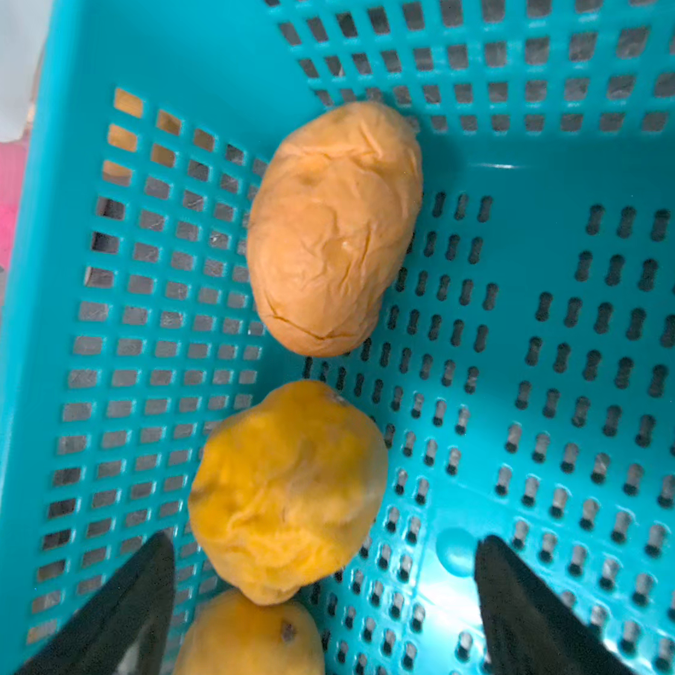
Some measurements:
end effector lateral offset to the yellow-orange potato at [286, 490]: 0.015m left
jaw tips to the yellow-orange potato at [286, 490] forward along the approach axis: 0.030m
